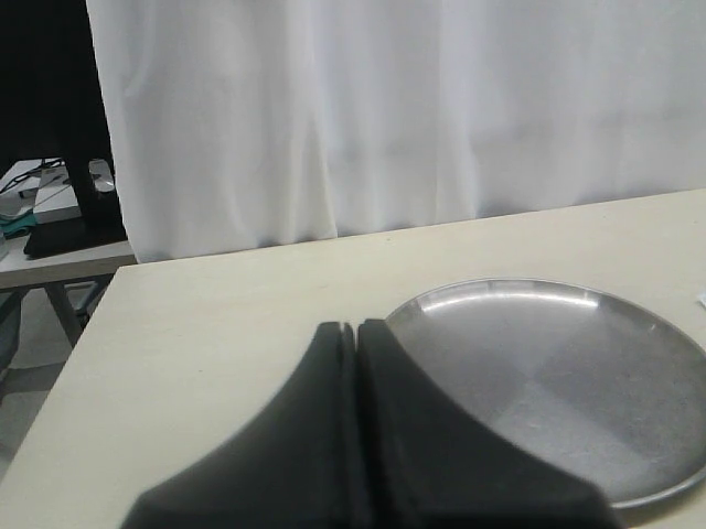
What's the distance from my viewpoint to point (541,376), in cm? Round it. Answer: 42 centimetres
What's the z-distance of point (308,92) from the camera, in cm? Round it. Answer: 60 centimetres
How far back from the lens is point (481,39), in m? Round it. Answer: 0.62 metres
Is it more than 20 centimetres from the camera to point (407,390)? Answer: No
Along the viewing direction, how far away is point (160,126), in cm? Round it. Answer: 61 centimetres
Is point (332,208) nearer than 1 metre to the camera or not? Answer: Yes
